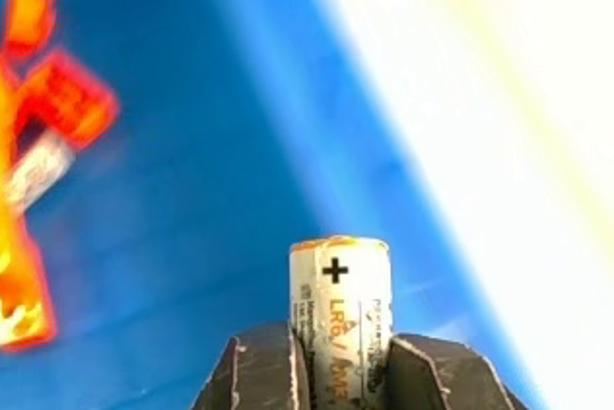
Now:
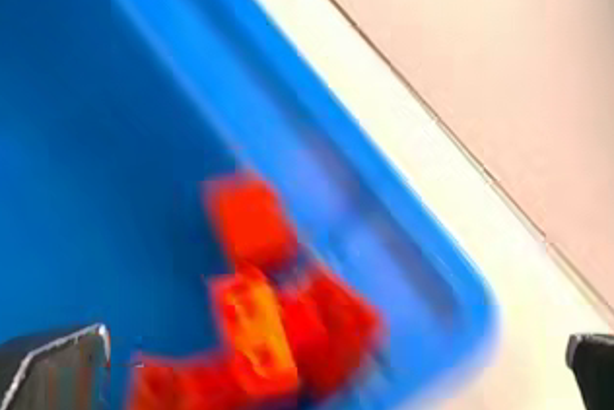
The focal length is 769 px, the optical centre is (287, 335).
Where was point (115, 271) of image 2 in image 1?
out of view
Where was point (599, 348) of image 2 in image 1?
on the gripper
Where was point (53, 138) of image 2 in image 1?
[182, 282]
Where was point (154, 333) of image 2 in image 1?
out of view
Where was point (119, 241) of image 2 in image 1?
out of view
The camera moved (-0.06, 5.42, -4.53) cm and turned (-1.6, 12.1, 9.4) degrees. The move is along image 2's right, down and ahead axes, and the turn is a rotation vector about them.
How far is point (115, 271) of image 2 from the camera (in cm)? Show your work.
In image 1: out of view, so can't triangulate
Depth by eye ~ 24.3 cm
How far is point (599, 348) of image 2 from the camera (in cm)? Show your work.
In image 1: it moves with the camera, so can't triangulate
Depth by eye ~ 9.6 cm
